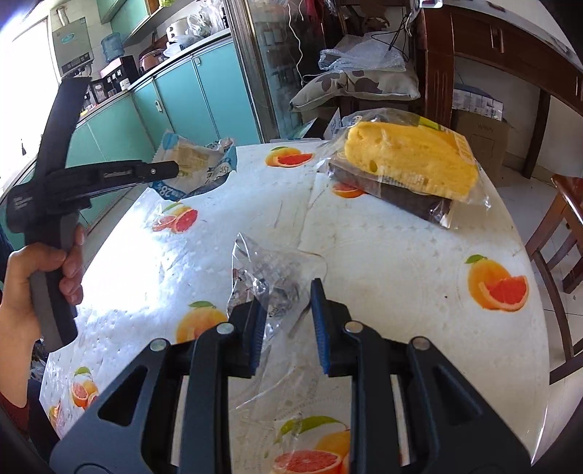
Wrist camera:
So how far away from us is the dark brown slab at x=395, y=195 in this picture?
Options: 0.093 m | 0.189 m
0.189 m
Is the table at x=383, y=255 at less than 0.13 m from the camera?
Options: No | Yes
No
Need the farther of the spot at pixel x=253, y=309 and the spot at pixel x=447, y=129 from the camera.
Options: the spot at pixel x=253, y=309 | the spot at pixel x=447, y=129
the spot at pixel x=447, y=129
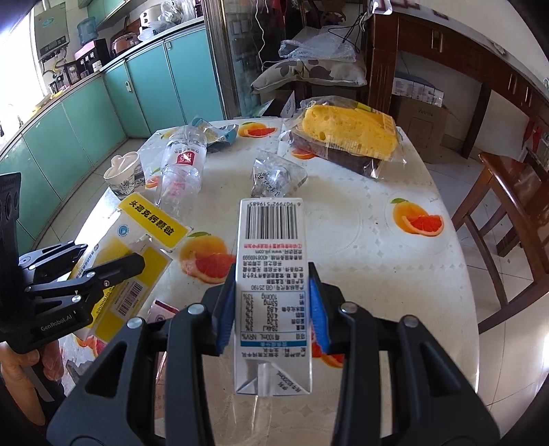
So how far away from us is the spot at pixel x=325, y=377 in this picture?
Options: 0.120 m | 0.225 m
0.120 m
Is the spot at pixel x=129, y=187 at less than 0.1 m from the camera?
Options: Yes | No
No
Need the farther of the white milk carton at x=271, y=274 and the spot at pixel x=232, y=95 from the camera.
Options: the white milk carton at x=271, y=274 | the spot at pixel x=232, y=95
the spot at pixel x=232, y=95
